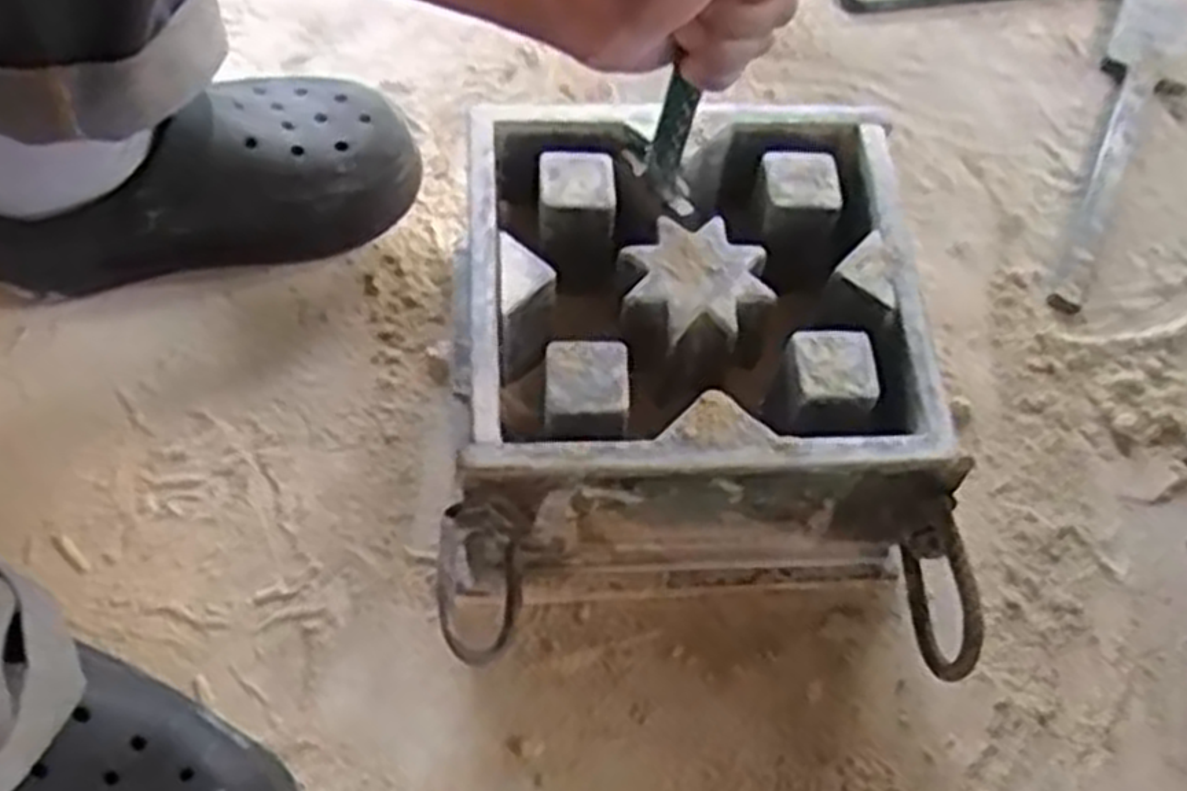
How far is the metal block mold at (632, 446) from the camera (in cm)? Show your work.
Opposite edges: (490, 105), (490, 663)
True span ≈ 30.3 cm
Span in pixels = 663 − 105 = 558 px
Focal length ≈ 1070 px
Depth = focal length × true span / span in pixels = 1070 × 30.3 / 558 = 58.1 cm
